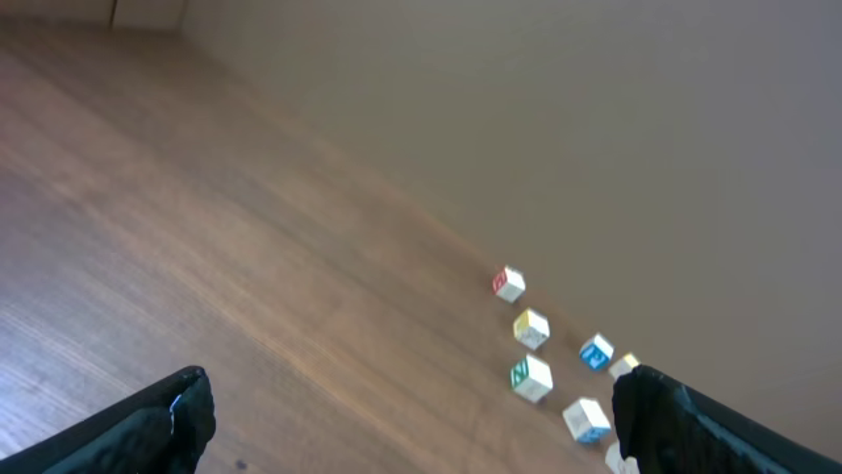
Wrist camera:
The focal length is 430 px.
> How broad is the blue-marked cube at pixel (x=588, y=425)?
1.5 inches
> For a 1 inch opening, is the pale block at pixel (x=530, y=323) narrow enough?
Nope
